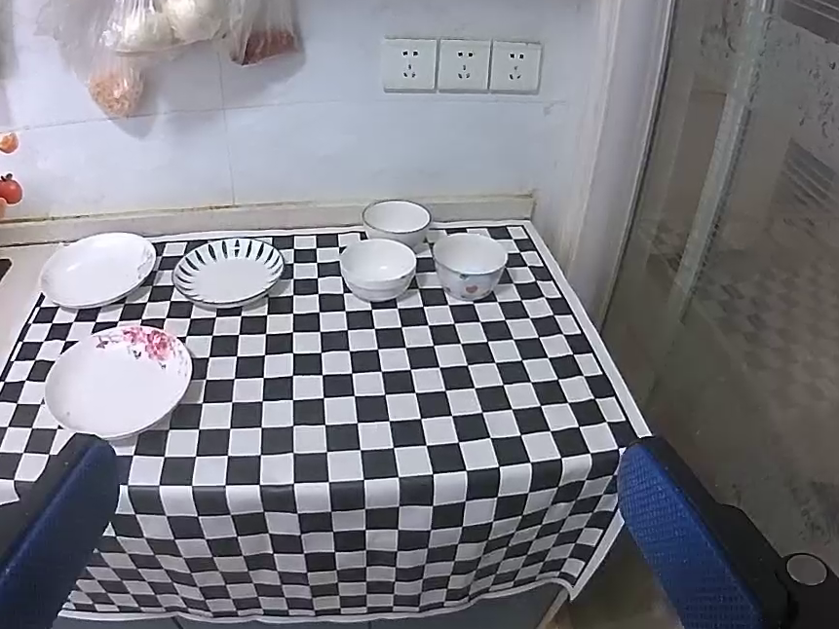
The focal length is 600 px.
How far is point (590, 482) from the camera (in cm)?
65.8
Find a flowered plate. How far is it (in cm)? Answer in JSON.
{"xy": [117, 381], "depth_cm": 73.7}
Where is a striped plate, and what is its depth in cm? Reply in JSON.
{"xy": [229, 272], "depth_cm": 93.7}
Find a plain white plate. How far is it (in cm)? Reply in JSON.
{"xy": [97, 269], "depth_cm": 94.6}
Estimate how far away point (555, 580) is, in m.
0.823
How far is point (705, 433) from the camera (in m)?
0.725
